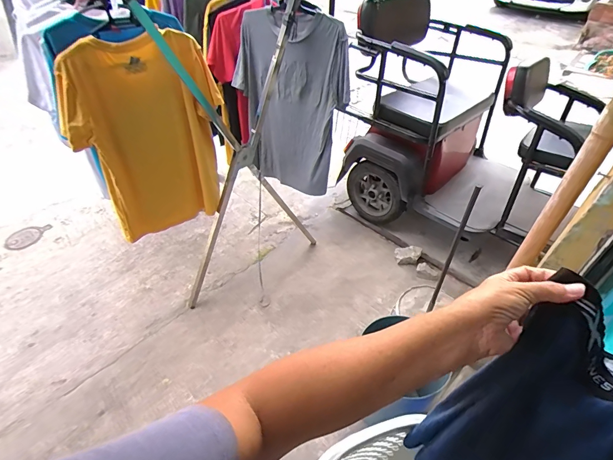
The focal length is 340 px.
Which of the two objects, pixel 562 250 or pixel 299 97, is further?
pixel 299 97

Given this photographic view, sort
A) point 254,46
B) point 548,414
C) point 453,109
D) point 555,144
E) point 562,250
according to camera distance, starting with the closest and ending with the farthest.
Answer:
point 548,414, point 562,250, point 254,46, point 555,144, point 453,109

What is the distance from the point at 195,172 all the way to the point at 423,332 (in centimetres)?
117.4

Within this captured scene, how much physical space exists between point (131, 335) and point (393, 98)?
1751 mm

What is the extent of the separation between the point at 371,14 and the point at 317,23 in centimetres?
60.7

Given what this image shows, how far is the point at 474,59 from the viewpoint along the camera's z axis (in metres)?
1.970

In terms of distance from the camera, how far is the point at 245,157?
1288mm

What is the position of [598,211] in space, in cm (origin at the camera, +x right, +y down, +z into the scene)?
(70.5, -4.4, 81.7)

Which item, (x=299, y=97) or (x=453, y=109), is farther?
(x=453, y=109)

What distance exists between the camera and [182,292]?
178.4cm

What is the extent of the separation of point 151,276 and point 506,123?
2.312 m

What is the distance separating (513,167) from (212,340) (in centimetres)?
209.4

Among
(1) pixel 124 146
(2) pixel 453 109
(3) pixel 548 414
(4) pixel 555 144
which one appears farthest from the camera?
(2) pixel 453 109

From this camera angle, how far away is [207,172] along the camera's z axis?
4.358 ft

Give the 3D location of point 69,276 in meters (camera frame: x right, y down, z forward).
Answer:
(-1.368, 0.270, 1.952)

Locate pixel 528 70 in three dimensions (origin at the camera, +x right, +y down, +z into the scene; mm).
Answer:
(917, -657, 1399)

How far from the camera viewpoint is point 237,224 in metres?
2.137

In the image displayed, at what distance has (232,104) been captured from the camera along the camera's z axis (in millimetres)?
1418

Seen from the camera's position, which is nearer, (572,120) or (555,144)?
(555,144)

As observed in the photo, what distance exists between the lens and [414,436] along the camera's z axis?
49.9 cm

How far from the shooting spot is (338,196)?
2293mm

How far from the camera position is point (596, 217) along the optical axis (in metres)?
0.824

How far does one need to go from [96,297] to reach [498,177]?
7.948ft
